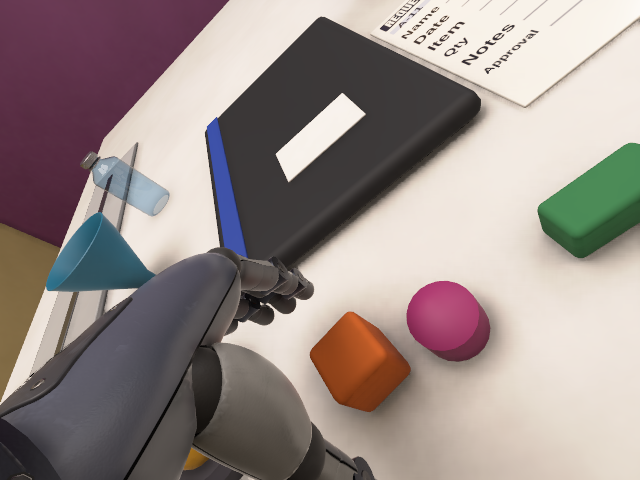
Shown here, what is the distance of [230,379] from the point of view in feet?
0.295

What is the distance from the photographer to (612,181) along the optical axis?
164 mm

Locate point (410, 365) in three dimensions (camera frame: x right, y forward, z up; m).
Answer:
(0.056, 0.206, -0.077)

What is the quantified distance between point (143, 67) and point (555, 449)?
2.348 metres

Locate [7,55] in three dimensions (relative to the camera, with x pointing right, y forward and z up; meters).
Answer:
(-1.591, 1.709, 0.940)

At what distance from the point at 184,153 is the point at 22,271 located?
220.5 centimetres

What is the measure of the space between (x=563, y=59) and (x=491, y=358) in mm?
223

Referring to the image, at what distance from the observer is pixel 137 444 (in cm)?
6.6

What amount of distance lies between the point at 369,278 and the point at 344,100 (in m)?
0.202

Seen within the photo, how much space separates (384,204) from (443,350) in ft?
0.459

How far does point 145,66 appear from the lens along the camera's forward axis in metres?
1.914

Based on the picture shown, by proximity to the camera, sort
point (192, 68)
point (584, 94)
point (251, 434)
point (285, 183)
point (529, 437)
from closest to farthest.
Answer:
point (251, 434) → point (529, 437) → point (584, 94) → point (285, 183) → point (192, 68)

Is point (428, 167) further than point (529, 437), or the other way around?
point (428, 167)

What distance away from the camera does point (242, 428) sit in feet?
0.293

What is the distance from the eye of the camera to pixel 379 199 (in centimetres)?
29.0

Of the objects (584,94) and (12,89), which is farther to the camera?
(12,89)

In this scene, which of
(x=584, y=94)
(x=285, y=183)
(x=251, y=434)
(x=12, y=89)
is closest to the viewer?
(x=251, y=434)

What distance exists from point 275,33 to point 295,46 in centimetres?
22.7

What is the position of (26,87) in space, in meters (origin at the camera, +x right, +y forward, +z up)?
(-1.586, 1.813, 0.824)

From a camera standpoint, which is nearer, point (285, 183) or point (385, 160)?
point (385, 160)

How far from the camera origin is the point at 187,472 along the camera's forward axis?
24.2 centimetres

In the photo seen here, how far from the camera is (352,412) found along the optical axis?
21.3cm

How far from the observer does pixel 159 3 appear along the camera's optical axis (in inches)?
69.25
